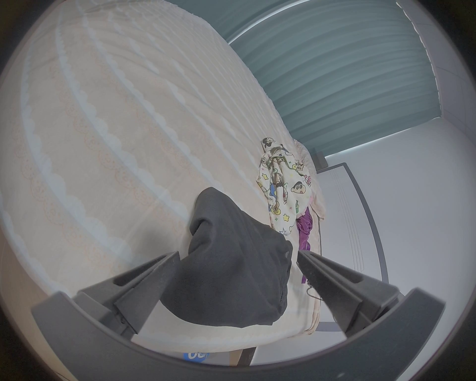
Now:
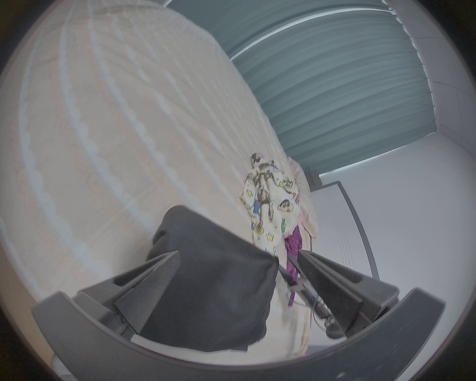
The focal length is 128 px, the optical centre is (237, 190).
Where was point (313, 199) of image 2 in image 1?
[320, 180]
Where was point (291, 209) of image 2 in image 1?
[304, 191]
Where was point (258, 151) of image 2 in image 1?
[267, 135]
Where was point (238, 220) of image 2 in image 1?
[257, 203]
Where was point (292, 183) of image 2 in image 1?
[303, 166]
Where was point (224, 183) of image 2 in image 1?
[242, 168]
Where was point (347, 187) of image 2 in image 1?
[353, 169]
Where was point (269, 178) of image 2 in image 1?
[282, 161]
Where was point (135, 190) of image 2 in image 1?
[166, 180]
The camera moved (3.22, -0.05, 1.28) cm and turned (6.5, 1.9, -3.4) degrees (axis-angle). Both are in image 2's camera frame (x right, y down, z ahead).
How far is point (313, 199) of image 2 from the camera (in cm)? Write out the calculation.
Same point in image 1: (320, 180)
Lens distortion: too large to triangulate
Estimated depth ~ 124.3 cm
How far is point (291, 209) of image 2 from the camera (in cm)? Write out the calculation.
Same point in image 1: (304, 191)
Lens distortion: too large to triangulate
Estimated depth ~ 36.7 cm
